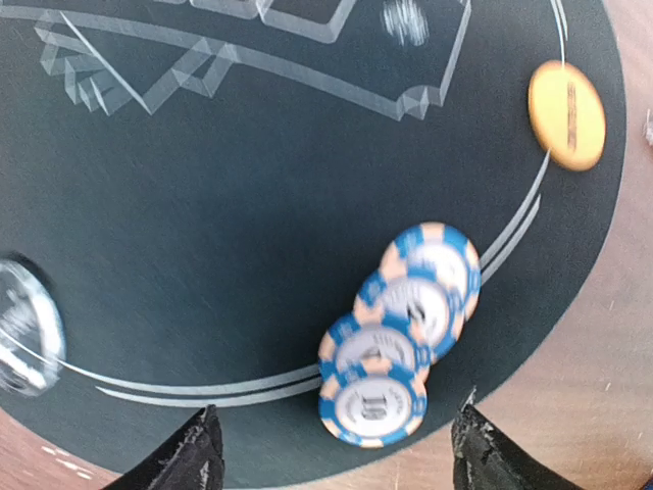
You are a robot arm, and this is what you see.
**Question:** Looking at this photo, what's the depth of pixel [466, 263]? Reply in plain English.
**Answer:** Estimated at 12.1 centimeters.

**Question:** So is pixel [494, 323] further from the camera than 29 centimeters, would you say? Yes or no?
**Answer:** No.

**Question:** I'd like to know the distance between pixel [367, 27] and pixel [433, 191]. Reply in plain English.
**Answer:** ~7.2 centimeters

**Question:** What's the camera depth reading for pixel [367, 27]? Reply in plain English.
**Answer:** Close to 12.1 centimeters.

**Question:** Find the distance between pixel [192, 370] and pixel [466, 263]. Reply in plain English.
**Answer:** 11.0 centimeters

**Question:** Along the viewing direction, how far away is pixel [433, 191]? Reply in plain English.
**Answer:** 12.4 centimeters.

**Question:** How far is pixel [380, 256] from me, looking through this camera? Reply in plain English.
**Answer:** 12.3 centimeters from the camera.

